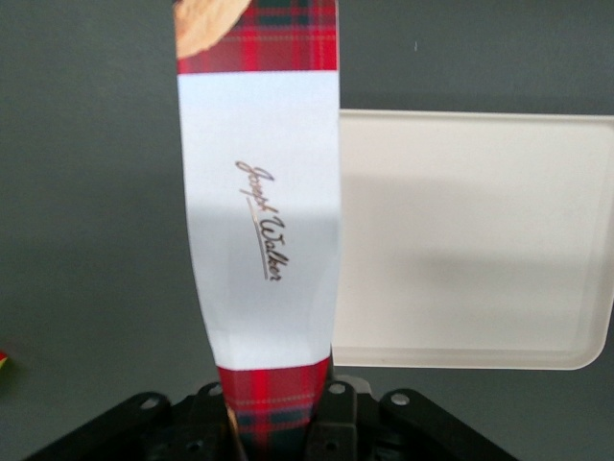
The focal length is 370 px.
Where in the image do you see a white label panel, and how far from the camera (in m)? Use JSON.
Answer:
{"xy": [261, 216], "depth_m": 0.096}

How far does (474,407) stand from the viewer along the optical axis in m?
0.425

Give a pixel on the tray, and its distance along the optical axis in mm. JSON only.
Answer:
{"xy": [480, 240], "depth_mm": 392}

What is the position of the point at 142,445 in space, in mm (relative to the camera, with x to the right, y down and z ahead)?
(-46, 58, 102)

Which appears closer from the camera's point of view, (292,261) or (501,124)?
(292,261)

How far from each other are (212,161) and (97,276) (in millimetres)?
377

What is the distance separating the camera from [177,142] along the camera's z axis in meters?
0.373

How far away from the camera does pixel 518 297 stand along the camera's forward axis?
1.321 feet

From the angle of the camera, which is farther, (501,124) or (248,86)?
(501,124)

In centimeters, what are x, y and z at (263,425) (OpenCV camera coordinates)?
(-1.3, 5.4, 10.4)

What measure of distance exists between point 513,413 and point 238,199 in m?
0.469

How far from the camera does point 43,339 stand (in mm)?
417

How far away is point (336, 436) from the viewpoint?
8.7 centimetres

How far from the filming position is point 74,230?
391 millimetres

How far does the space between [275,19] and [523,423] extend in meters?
0.505

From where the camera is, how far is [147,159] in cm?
37.6

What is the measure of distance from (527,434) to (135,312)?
1.545 ft

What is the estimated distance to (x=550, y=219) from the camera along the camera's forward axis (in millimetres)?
384

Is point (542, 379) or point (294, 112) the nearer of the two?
point (294, 112)
